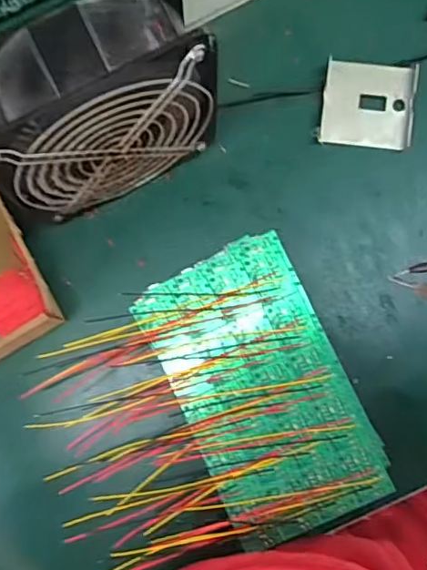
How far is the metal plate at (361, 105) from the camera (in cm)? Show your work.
Endpoints: (321, 100), (414, 109)
Real size: about 7.2 cm
Size in the image = sqrt((414 - 321)^2 + (109 - 100)^2) = 93 px
Focal length: about 520 px
Depth = focal length * real size / size in the image = 520 * 7.2 / 93 = 40.3 cm
